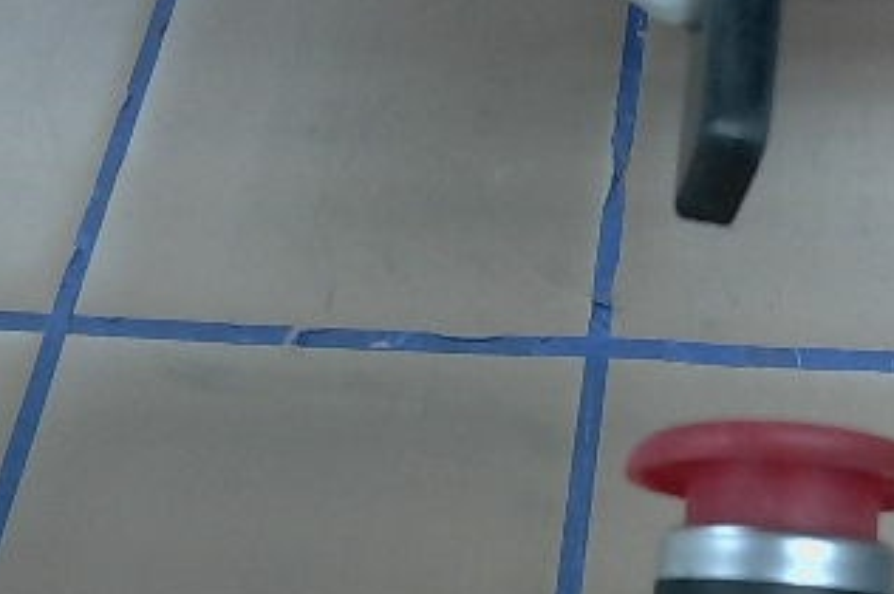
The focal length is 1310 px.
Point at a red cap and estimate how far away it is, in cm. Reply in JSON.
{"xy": [765, 473], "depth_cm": 14.4}
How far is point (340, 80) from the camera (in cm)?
63.1
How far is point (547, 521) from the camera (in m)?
0.523
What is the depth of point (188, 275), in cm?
58.6
